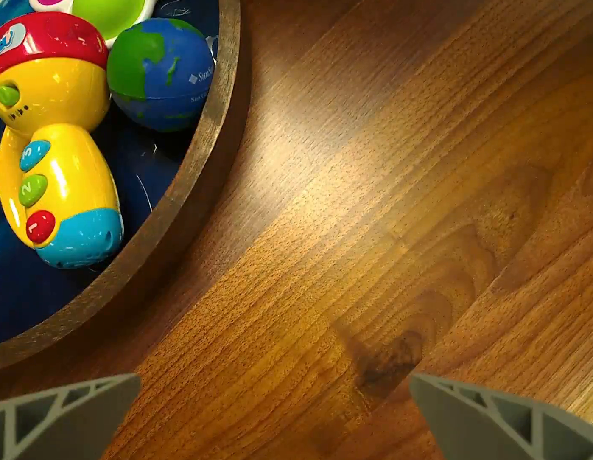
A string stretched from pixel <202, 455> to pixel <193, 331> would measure 0.08 metres.
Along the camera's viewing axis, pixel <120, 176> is 0.27 metres out.
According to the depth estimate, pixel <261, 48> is 0.30 metres from the camera.
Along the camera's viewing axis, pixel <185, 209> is 0.23 metres out.
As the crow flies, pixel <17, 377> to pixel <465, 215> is 0.32 metres.
